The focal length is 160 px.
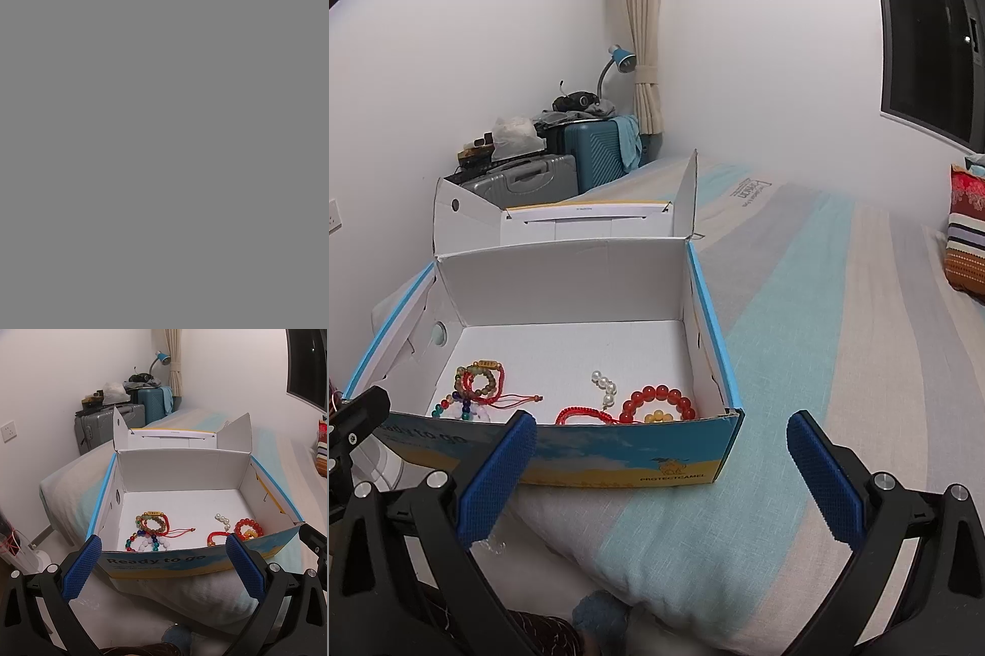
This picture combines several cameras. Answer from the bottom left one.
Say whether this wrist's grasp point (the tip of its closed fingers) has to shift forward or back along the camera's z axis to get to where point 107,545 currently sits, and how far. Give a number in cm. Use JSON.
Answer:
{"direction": "forward", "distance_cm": 9.7}

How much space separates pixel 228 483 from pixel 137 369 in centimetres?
129.6

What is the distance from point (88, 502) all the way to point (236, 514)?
0.375m

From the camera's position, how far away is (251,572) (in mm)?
67

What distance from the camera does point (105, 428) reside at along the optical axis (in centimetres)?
76.0

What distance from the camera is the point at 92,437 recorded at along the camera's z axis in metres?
0.777

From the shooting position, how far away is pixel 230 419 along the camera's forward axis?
1.100 m

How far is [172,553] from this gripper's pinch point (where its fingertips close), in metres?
0.048

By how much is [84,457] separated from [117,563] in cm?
48.8

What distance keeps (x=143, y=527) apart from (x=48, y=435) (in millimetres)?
876

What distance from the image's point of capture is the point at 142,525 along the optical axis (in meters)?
0.296

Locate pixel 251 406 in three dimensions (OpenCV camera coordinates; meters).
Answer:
(0.753, -0.741, 1.013)

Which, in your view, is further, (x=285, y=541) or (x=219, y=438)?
(x=219, y=438)

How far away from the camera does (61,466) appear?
0.855 meters

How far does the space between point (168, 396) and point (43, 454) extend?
3.499 feet

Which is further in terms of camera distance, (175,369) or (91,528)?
(175,369)

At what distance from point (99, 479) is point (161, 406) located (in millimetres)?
976

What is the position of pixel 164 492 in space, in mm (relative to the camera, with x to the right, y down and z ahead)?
(2, 0, 401)

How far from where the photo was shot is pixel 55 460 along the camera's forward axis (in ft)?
2.631

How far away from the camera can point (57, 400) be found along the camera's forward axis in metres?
0.646

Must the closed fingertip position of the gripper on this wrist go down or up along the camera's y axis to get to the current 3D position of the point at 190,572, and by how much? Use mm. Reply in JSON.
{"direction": "down", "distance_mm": 95}

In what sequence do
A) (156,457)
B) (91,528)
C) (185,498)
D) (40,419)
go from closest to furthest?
(91,528), (156,457), (185,498), (40,419)

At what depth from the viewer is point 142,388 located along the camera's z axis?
0.968 metres

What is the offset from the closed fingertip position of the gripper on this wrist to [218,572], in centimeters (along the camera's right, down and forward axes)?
(10.2, 11.1, 11.4)

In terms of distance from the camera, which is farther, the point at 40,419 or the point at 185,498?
the point at 40,419

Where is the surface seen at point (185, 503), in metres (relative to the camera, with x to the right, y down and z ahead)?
(0.053, 0.026, 0.372)

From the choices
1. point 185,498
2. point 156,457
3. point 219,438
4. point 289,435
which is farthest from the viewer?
point 289,435
